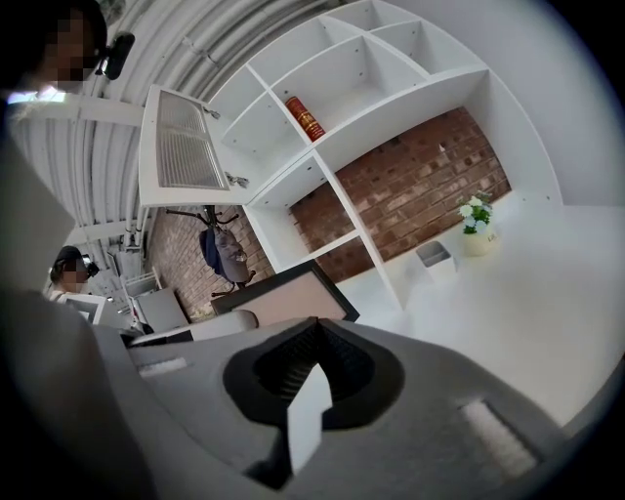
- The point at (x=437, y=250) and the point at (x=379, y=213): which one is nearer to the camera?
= point at (x=437, y=250)
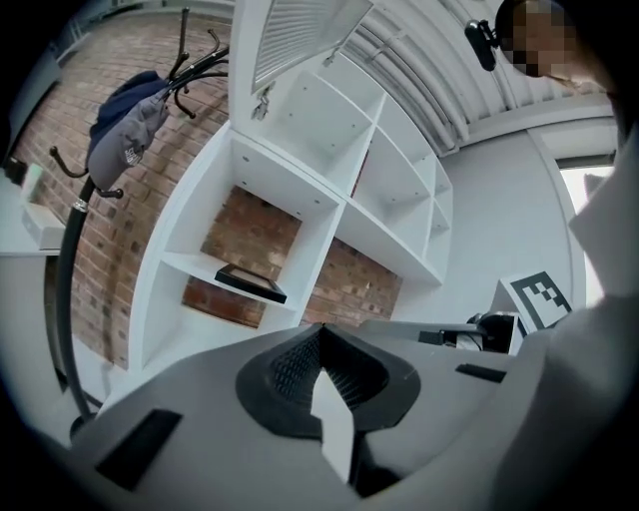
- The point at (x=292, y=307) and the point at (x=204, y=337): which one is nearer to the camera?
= point at (x=292, y=307)
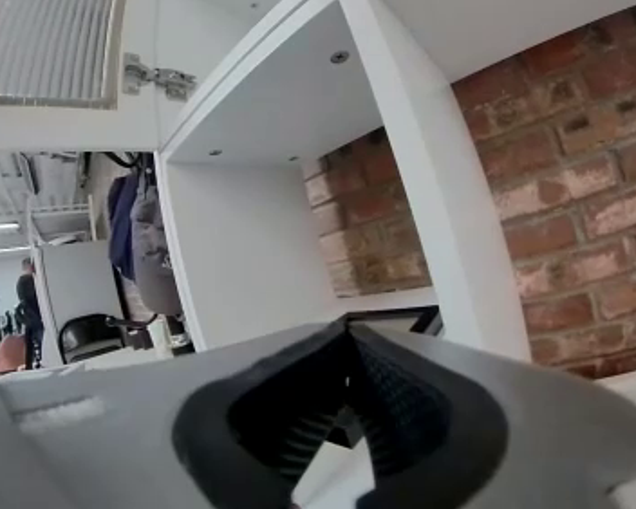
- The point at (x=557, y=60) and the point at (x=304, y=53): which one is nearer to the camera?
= point at (x=304, y=53)
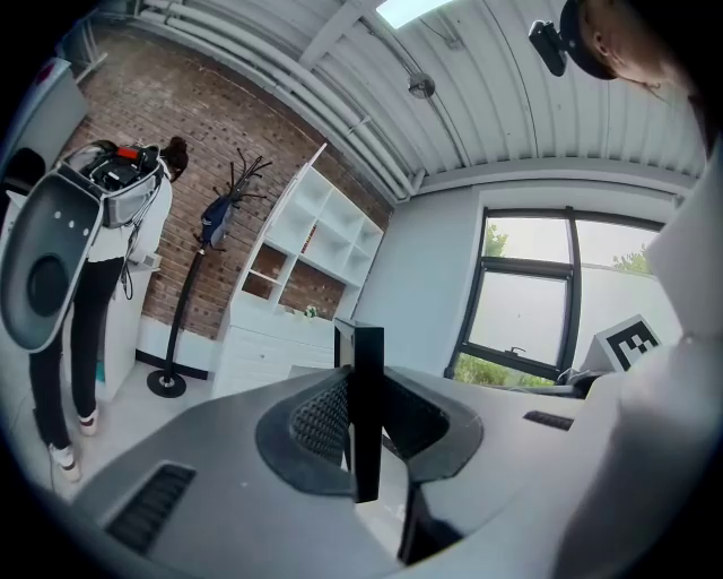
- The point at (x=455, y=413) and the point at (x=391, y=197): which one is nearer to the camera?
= point at (x=455, y=413)
